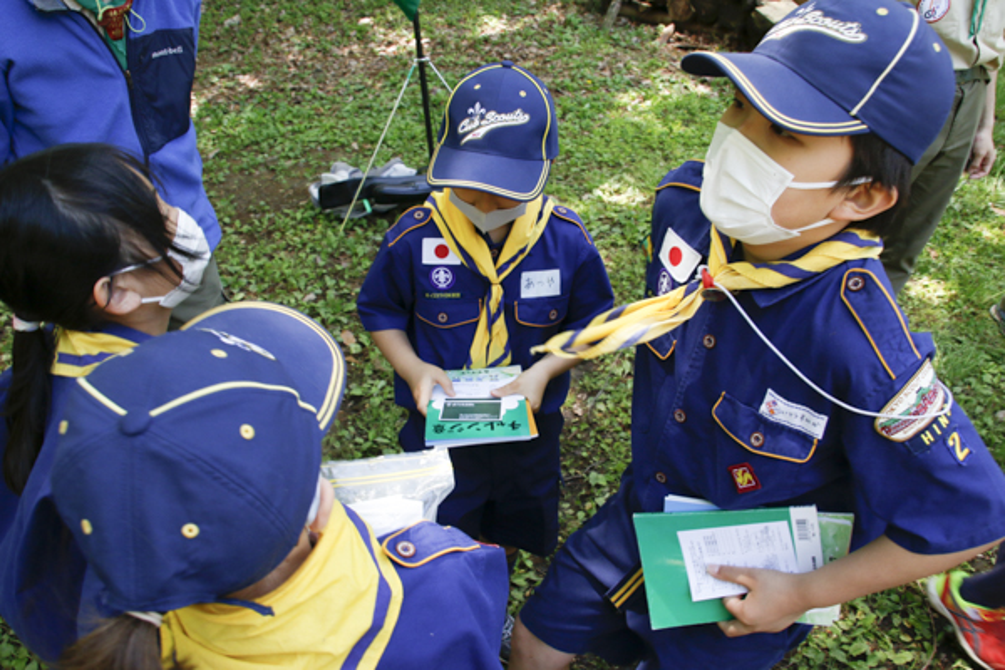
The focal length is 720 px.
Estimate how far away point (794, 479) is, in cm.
77.4
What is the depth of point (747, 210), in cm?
72.3
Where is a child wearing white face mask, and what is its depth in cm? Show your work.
Location: (489, 298)
Opposite edges: (484, 67), (510, 560)
Span in pixels = sqrt((510 - 484)^2 + (560 - 67)^2) = 494 px
Physical span ≈ 71.6 cm
Distance from the camera = focal length * physical span / span in pixels = 720 * 71.6 / 494 = 104.4 cm
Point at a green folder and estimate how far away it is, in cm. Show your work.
Location: (675, 572)
Opposite edges: (644, 573), (850, 533)
Span in pixels = sqrt((850 - 644)^2 + (573 - 533)^2) = 210 px
Physical span ≈ 23.8 cm
Distance from the camera = focal length * physical span / span in pixels = 720 * 23.8 / 210 = 81.6 cm
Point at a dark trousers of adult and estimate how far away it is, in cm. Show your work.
Location: (935, 178)
Opposite edges: (893, 288), (982, 67)
Span in pixels = sqrt((982 - 893)^2 + (288 - 67)^2) = 238 px
Physical span ≈ 51.1 cm
Distance from the camera = focal length * physical span / span in pixels = 720 * 51.1 / 238 = 154.6 cm
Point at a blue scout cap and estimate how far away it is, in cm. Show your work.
Location: (200, 454)
Opposite edges: (103, 602), (304, 317)
Span in pixels = sqrt((304 - 103)^2 + (602 - 317)^2) = 349 px
Physical span ≈ 24.9 cm
Distance from the camera = focal length * physical span / span in pixels = 720 * 24.9 / 349 = 51.4 cm
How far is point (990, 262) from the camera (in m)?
2.043
